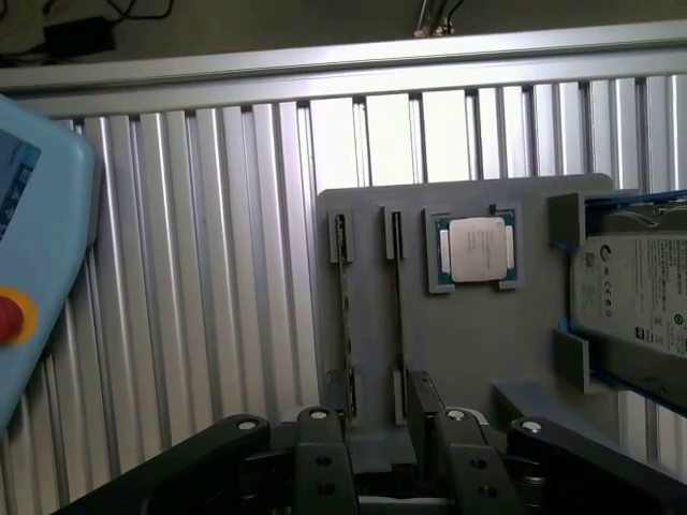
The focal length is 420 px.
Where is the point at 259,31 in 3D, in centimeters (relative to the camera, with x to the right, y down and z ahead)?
(-22.3, -62.0, 112.4)

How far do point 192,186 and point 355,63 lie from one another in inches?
5.72

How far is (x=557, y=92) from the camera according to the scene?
300mm

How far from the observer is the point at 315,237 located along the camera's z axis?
30.4cm

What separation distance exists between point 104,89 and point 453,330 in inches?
11.94

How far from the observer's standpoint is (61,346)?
30.7cm

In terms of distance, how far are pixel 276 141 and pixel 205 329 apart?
0.478 feet

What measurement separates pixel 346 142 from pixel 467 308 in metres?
0.145

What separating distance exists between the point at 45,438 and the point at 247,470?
0.305 m

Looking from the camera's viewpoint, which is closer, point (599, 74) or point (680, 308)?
point (680, 308)

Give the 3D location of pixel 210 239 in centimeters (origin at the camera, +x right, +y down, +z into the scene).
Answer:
(-9.5, -1.6, 30.4)

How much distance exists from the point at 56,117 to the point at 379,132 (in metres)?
0.232

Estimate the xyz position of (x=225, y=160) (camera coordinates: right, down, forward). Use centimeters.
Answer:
(-8.4, -7.3, 30.3)

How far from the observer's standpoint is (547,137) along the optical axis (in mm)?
299

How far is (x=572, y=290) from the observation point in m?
0.285

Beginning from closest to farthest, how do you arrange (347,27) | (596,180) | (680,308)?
(680,308), (596,180), (347,27)

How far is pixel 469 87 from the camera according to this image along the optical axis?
299mm

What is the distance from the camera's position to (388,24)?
111.3 cm

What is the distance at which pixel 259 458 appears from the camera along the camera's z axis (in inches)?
3.70

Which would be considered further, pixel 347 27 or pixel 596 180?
pixel 347 27

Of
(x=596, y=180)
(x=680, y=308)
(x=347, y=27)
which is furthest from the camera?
(x=347, y=27)

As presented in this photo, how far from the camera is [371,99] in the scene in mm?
299

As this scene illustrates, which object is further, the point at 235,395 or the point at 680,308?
the point at 235,395
